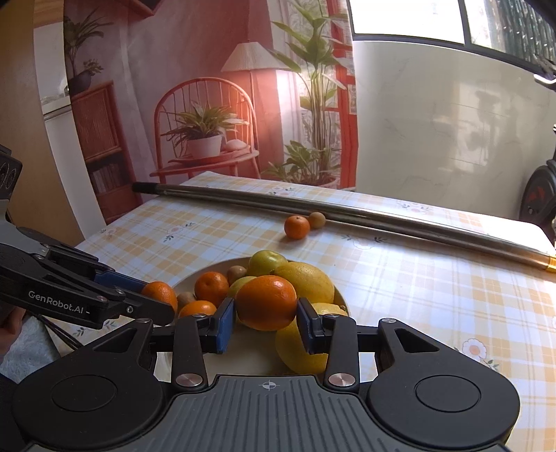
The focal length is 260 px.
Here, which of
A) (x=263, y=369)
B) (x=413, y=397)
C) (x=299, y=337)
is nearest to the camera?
(x=413, y=397)

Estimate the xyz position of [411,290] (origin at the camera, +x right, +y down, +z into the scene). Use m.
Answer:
(0.168, 0.056, 0.265)

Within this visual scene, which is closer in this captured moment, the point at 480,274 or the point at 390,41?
the point at 480,274

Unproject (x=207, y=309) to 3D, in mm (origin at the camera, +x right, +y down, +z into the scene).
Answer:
(-57, 63, 236)

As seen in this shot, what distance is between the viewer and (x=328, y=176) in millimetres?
1183

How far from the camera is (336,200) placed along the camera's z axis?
484mm

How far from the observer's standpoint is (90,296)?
118 mm

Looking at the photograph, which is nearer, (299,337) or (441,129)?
(299,337)

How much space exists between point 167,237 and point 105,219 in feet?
2.586

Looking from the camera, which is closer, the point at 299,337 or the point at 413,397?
the point at 413,397

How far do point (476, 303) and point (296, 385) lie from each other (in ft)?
0.969

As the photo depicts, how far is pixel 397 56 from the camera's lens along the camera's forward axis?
3.043 ft

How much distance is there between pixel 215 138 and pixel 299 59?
1.611 feet

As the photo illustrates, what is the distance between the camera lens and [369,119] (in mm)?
1190

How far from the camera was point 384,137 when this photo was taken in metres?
1.202

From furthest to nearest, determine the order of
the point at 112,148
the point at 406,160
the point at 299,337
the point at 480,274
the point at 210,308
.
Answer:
the point at 406,160
the point at 112,148
the point at 480,274
the point at 210,308
the point at 299,337

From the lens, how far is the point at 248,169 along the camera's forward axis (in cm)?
107.7

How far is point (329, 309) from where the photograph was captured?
192 mm

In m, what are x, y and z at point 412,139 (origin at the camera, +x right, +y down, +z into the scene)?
(0.763, -0.545, 1.131)

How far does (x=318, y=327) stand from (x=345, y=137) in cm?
118.1

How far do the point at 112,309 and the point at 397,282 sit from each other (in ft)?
0.948

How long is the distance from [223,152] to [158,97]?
359mm

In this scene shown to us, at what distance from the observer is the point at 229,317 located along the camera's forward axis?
0.393 feet
